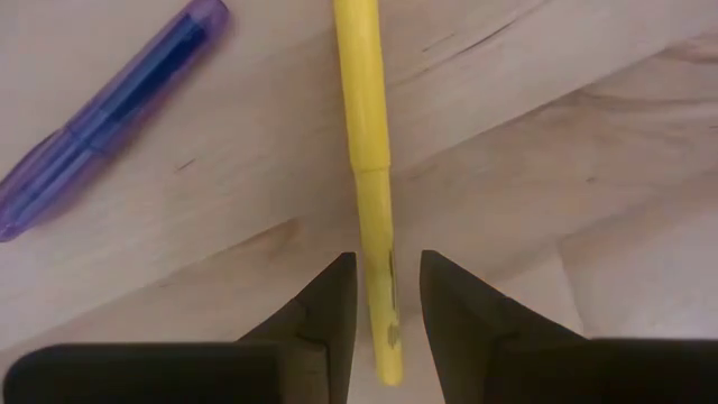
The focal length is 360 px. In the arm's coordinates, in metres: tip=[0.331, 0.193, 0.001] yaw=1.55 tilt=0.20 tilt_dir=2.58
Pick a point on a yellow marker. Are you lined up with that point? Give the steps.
Yellow marker: pixel (379, 293)
Where the gripper would land: (388, 263)
Offset right in the image: about -0.003 m
Offset up in the image: about -0.010 m
Image right, in the arm's axes = (cos(yaw), sin(yaw)) = (cos(1.55), sin(1.55)) = (0.021, 1.000)
Image up, in the arm's axes = (-sin(yaw), cos(yaw)) = (-1.000, 0.021)
Move = offset right * image right + offset up * image up = -0.003 * (0.021, 1.000) + (-0.010) * (-1.000, 0.021) = (0.010, -0.003) m
Goal = tip + move = (0.331, 0.193) + (0.010, -0.003) = (0.341, 0.190) m
Distance to move = sqrt(0.010^2 + (-0.003)^2) = 0.010 m
Lined up (within 0.02 m)? 0.010 < 0.02, so yes
